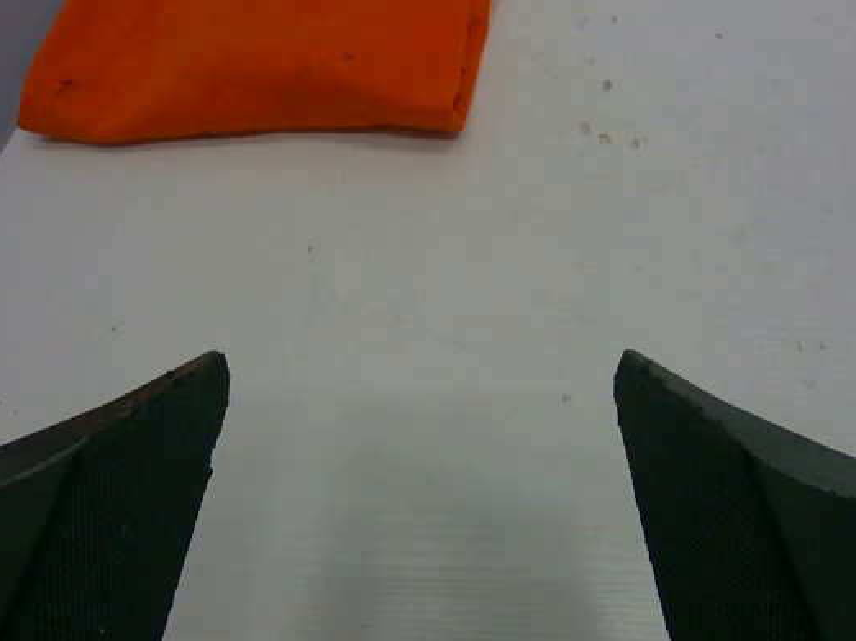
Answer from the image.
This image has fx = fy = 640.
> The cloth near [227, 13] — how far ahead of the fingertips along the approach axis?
0.251 m
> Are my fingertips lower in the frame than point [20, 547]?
no
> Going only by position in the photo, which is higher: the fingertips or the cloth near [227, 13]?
the cloth near [227, 13]
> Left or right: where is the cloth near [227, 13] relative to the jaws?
left
